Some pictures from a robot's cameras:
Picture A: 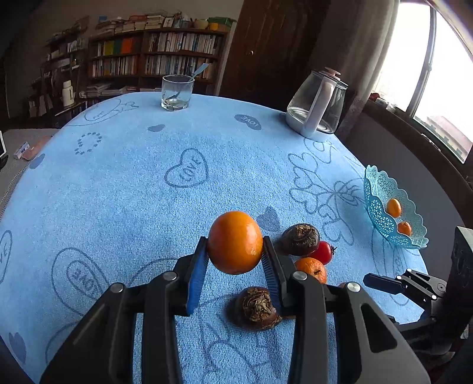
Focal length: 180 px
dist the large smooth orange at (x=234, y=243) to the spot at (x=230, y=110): 16.1 inches
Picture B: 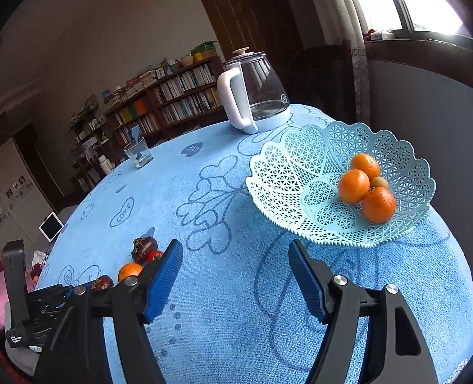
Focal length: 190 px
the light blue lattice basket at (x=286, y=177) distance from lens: 9.8 inches
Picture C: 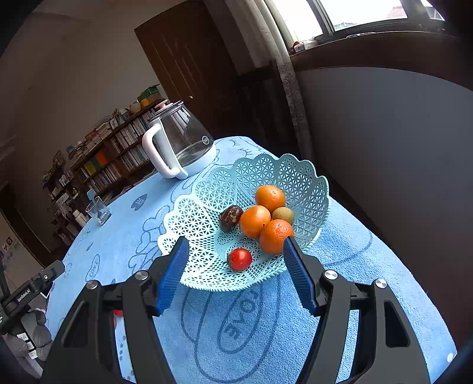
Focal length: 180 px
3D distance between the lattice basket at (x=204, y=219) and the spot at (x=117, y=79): 86.7 inches
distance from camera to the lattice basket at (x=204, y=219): 10.9 inches
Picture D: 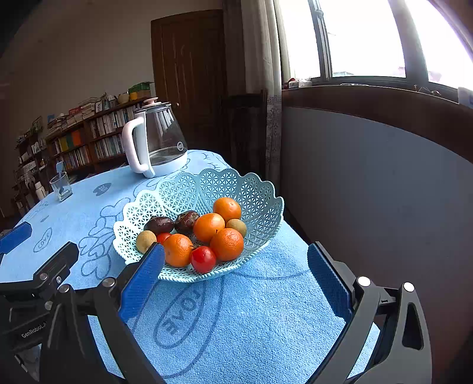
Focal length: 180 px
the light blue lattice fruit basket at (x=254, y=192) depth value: 10.6 inches
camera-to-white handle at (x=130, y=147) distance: 14.0 inches
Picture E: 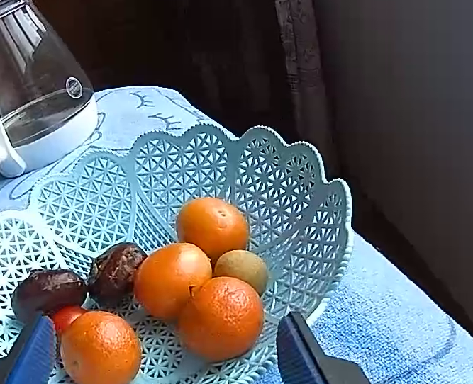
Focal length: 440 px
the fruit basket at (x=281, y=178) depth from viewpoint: 9.9 inches
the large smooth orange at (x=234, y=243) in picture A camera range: 3.9 inches
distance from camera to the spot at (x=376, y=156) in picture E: 42.8 inches
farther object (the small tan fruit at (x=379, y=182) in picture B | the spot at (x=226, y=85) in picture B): The spot at (x=226, y=85) in picture B
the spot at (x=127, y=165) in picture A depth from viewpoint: 8.5 inches
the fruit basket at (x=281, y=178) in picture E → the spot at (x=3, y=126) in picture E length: 12.3 inches
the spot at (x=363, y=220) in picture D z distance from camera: 21.5 inches
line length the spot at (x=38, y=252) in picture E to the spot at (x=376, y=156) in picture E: 38.3 inches
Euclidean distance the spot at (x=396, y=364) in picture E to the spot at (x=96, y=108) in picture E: 16.8 inches
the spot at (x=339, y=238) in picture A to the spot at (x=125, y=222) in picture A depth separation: 2.3 inches
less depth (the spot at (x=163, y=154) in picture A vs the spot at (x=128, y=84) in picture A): The spot at (x=163, y=154) in picture A
